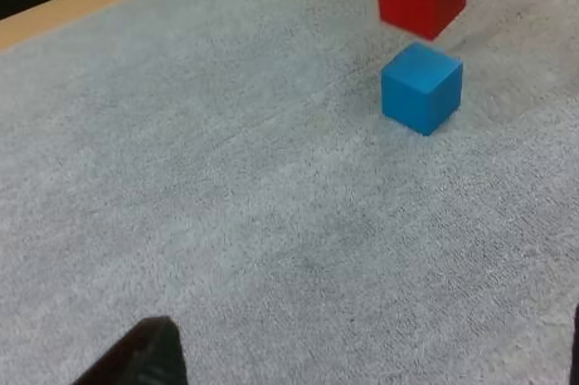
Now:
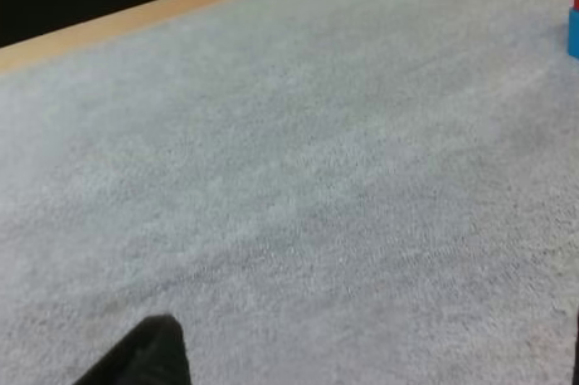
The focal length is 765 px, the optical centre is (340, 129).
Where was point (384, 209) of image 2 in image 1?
[204, 345]
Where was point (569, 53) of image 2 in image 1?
[384, 114]
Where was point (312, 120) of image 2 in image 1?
[103, 227]
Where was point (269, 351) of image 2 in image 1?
out of view
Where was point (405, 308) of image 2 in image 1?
out of view
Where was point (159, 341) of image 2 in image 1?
on the gripper
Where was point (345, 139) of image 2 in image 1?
[147, 250]
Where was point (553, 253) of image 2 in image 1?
[399, 378]
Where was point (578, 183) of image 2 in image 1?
[414, 280]
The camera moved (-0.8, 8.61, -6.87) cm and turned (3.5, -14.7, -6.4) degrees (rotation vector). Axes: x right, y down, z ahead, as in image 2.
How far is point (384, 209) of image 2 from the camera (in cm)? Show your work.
Same point in image 1: (204, 345)
Lens distortion: small
With the camera's turn undone = (204, 345) rotated by (-3.5, 14.7, 6.4) degrees = (375, 387)
Shift in y = 387 - 209 = 178 px
Pixels from centre = 387 - 129 = 258 px
Depth = (focal length × move down - pixels from centre × move ahead) / shift = (765 × 8.61 - 258 × (-6.87)) / 178 = (6586.65 - (-1772.46)) / 178 = 8359.11 / 178 = 47.0 cm
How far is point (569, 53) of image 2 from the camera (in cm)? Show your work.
Same point in image 1: (384, 114)
Lens distortion: small
With the camera's turn undone = (384, 114) rotated by (-3.5, 14.7, 6.4) degrees = (587, 178)
Shift in y = 178 - 53 = 125 px
Pixels from centre = 178 - 129 = 49 px
Depth = (focal length × move down - pixels from centre × move ahead) / shift = (765 × 8.61 - 49 × (-6.87)) / 125 = (6586.65 - (-336.63)) / 125 = 6923.28 / 125 = 55.4 cm
